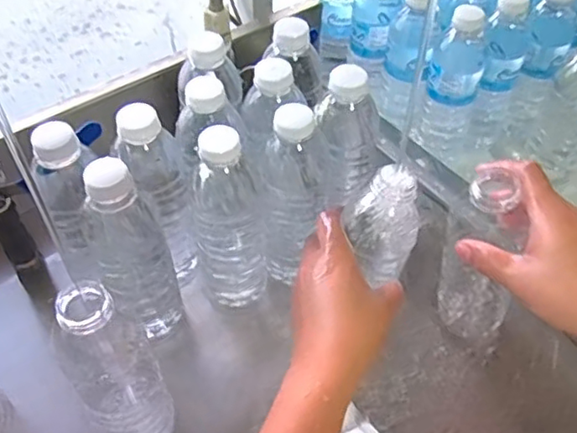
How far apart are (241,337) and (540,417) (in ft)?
0.90

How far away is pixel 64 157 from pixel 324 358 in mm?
249

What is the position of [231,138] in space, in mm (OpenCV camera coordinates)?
(-42, -58, 458)

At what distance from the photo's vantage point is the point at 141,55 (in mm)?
752

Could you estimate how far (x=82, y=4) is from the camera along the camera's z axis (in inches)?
26.30

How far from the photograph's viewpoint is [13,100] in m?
0.69

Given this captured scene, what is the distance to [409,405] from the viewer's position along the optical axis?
53.5 centimetres

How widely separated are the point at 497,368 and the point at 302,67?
1.076 feet

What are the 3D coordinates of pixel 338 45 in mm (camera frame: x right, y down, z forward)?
(64, -219, 785)

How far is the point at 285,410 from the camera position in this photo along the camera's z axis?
369 millimetres

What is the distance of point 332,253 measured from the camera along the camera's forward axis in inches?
17.27

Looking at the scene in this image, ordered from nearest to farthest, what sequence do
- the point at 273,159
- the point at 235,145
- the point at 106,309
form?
1. the point at 106,309
2. the point at 235,145
3. the point at 273,159

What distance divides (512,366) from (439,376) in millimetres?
69

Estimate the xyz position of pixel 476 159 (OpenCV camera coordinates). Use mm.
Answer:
(239, -72, 778)

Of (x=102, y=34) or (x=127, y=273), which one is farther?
(x=102, y=34)

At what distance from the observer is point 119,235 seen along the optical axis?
50.7 centimetres

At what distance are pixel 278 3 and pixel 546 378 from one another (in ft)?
1.72

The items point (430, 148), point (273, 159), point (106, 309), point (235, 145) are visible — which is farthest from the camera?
point (430, 148)

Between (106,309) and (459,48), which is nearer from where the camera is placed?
(106,309)

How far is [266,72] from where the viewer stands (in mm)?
506

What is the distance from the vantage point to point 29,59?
670 mm

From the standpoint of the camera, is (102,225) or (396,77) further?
(396,77)

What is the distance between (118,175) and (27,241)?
26.3 centimetres
